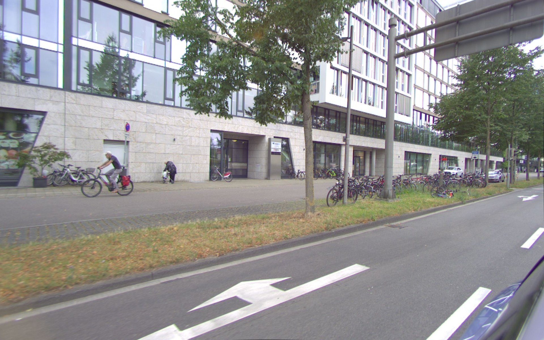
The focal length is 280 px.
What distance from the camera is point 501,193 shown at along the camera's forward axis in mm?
17118

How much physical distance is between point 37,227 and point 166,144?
12.3 metres

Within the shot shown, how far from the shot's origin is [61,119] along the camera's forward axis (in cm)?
1479

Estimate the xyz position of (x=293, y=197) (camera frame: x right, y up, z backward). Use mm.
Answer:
(1202, -1424, -13320)

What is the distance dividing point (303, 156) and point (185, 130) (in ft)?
39.1

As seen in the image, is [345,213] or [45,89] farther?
[45,89]

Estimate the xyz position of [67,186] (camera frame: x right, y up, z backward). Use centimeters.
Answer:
(-995, -96, -1395)

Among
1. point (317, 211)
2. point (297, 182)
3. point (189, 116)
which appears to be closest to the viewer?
point (317, 211)

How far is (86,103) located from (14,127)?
3.38 metres

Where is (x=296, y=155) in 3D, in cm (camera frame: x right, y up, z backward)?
(266, 103, -2623)

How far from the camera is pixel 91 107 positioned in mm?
15647

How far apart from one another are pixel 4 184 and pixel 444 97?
27.8m

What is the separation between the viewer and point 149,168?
17723 millimetres

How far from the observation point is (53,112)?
14562mm

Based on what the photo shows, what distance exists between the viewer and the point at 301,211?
831cm

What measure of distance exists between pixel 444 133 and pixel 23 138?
29.8 meters

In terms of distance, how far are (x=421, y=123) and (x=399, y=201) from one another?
130ft

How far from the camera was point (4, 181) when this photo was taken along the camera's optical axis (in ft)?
44.6

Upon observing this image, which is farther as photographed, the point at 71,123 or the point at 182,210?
the point at 71,123

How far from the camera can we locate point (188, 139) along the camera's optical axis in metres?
19.3

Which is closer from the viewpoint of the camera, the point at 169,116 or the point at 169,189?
the point at 169,189

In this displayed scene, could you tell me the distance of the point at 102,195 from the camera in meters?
12.0

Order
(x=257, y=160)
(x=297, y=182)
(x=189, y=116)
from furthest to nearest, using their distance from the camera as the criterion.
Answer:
(x=257, y=160)
(x=297, y=182)
(x=189, y=116)
